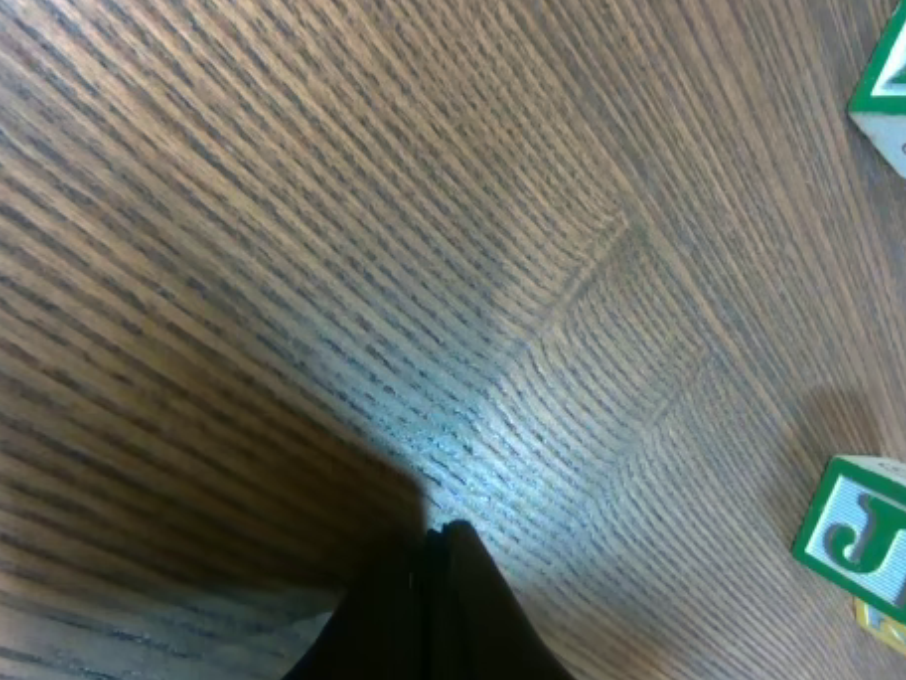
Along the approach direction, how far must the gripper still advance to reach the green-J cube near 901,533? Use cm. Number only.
4.0

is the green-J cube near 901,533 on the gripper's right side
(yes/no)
yes

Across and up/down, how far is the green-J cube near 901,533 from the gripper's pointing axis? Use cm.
right: 10.8 and down: 3.4

